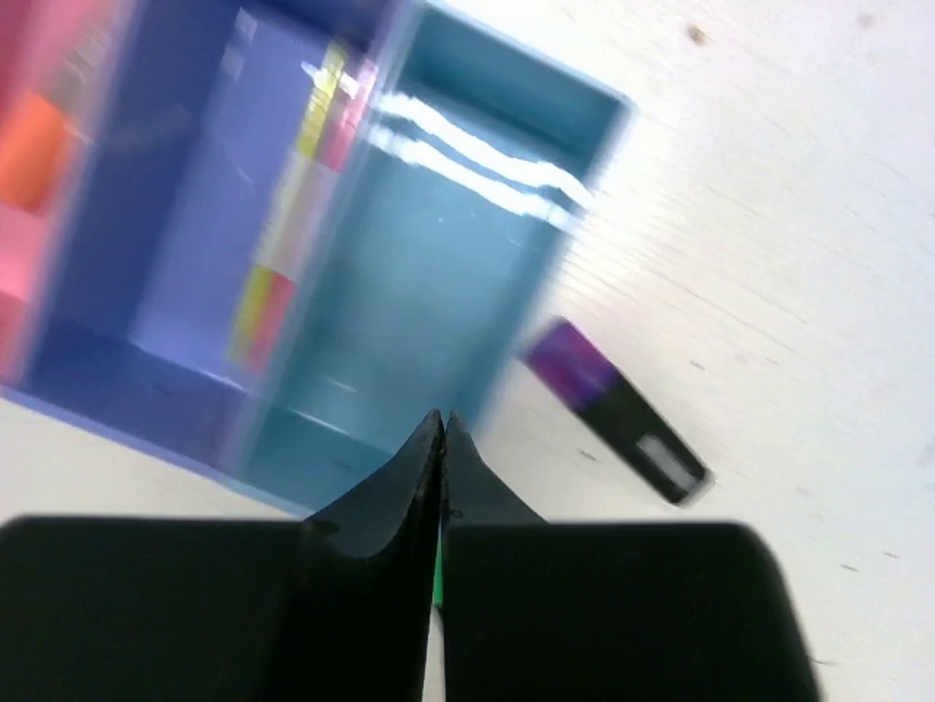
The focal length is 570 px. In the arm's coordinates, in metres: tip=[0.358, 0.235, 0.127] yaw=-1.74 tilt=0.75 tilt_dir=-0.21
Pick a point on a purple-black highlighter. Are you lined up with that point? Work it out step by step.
Purple-black highlighter: at (566, 361)
Going straight down, the gripper lands at: (446, 361)
Gap right in the image ~ 0.053 m
Gap up in the image ~ 0.001 m
Image right, in the arm's axes = (cos(yaw), sin(yaw)) = (cos(-1.74), sin(-1.74)) = (-0.168, -0.986)
Image up, in the arm's axes = (-sin(yaw), cos(yaw)) = (0.986, -0.168)
Move = gap right * image right + gap up * image up = 0.053 * (-0.168, -0.986) + 0.001 * (0.986, -0.168) = (-0.008, -0.052) m
New position = tip + move = (0.358, 0.235) + (-0.008, -0.052) = (0.350, 0.183) m
Distance to move = sqrt((-0.008)**2 + (-0.052)**2) = 0.053 m
Lined up (within 0.02 m)? 0.053 >= 0.02, so no
